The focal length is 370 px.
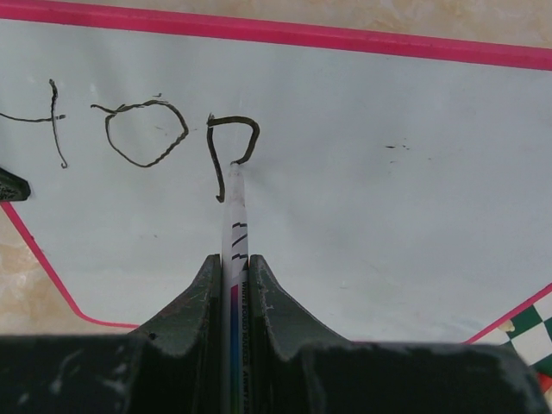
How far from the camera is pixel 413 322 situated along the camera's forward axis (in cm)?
31.0

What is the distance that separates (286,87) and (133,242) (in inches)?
5.58

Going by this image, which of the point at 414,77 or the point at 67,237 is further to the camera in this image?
the point at 67,237

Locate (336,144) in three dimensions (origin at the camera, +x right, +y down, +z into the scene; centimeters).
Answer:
(2.6, -2.8, 16.7)

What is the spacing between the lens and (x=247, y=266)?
12.1 centimetres

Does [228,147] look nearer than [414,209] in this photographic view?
Yes

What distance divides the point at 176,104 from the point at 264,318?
10.3cm

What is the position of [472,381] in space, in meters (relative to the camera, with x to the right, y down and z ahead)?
(0.017, 0.015, 0.033)

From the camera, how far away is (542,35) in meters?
0.365

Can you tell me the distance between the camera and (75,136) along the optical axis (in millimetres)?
162

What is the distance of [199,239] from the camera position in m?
0.223

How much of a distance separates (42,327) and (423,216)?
350 mm

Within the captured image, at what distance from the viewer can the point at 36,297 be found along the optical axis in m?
0.337

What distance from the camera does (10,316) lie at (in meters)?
0.336

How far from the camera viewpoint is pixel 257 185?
0.187 meters

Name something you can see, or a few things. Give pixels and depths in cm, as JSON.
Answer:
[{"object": "white marker", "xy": [235, 216], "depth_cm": 15.0}, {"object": "board", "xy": [400, 224], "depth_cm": 21.1}]

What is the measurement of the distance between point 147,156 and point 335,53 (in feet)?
0.309

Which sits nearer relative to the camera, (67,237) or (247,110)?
(247,110)
